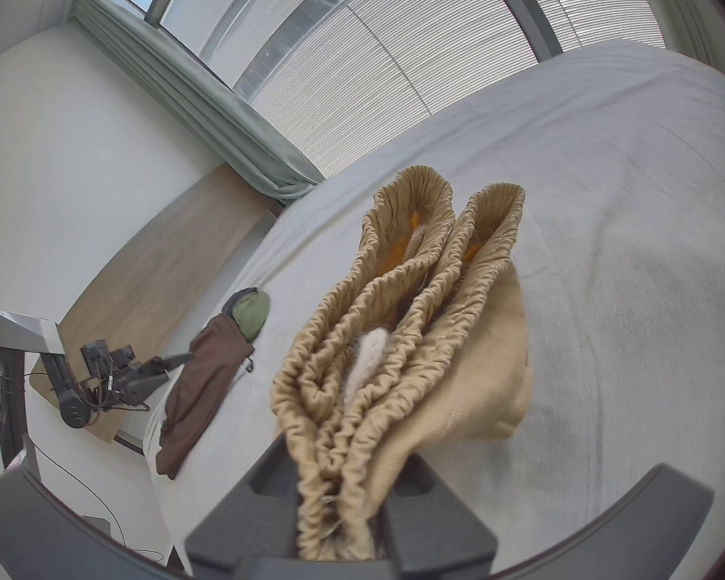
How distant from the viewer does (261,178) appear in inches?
44.73

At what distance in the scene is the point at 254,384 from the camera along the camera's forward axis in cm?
35.4

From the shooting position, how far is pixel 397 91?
89.0 cm

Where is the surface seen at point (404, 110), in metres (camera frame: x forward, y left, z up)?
(0.956, -0.222, 0.867)

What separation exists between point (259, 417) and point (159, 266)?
88.6cm

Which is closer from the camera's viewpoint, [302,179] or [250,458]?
[250,458]

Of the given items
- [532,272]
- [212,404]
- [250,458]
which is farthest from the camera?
[212,404]

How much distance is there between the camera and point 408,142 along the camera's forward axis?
70.3 cm

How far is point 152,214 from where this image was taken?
787 mm

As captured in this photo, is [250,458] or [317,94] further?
[317,94]

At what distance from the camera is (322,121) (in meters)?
1.038

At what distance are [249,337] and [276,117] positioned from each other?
121.4 centimetres

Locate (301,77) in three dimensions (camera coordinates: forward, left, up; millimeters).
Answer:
(870, 276, 1050)

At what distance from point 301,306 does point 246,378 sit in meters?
0.170

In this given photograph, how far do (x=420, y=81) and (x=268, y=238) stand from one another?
41.47 inches

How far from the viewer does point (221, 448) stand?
28.9 cm

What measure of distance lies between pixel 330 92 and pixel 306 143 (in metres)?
0.314

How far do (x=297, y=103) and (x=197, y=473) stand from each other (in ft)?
4.812

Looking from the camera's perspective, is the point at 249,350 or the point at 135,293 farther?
the point at 135,293

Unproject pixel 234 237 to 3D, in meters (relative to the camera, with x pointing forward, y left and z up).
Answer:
(1.070, 0.655, 0.269)

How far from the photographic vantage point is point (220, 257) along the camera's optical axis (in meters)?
0.992

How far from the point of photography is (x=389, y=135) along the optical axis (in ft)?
3.485

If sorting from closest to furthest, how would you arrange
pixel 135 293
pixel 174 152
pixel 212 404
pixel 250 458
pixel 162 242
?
pixel 250 458 → pixel 212 404 → pixel 135 293 → pixel 162 242 → pixel 174 152
